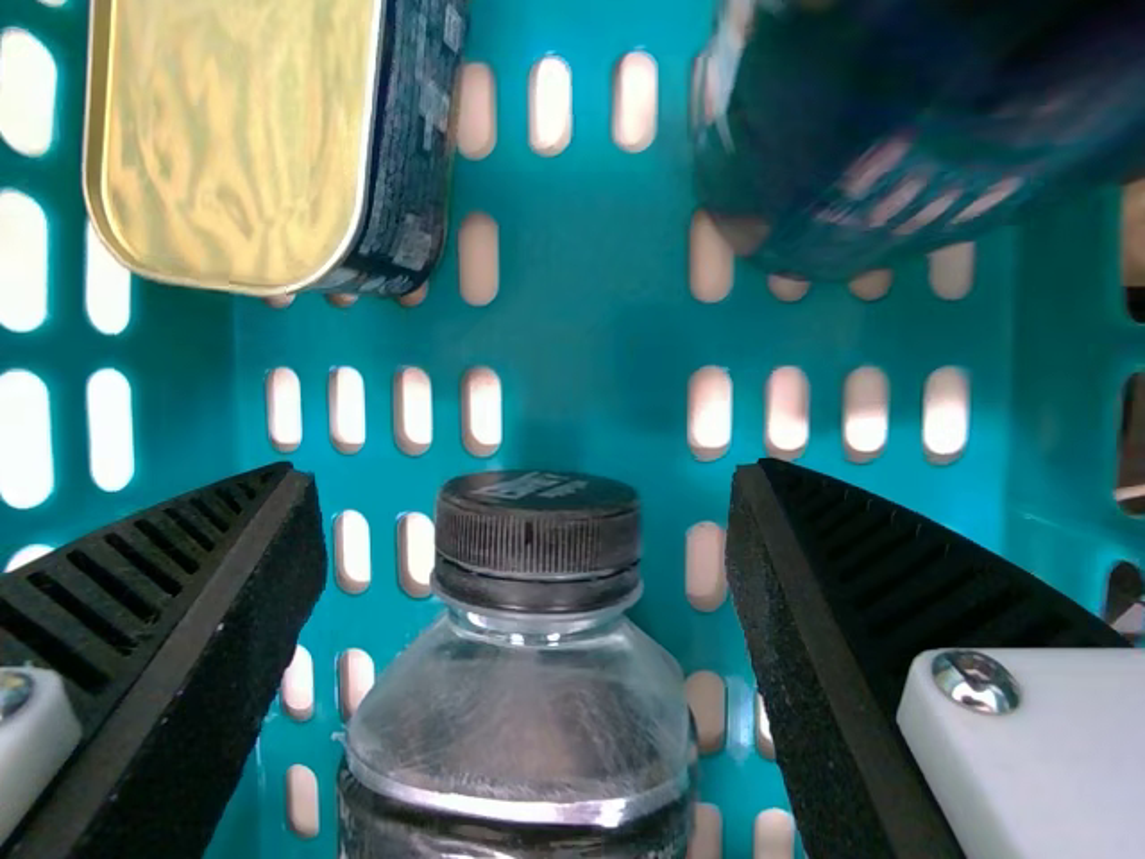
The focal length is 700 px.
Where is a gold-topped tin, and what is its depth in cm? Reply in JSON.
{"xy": [244, 144], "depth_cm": 12.5}
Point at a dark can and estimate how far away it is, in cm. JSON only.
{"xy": [895, 144], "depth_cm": 6.6}
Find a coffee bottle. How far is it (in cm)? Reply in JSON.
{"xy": [519, 716], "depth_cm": 11.7}
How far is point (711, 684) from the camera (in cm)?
17.5
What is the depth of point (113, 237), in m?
0.129
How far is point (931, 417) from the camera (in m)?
0.161
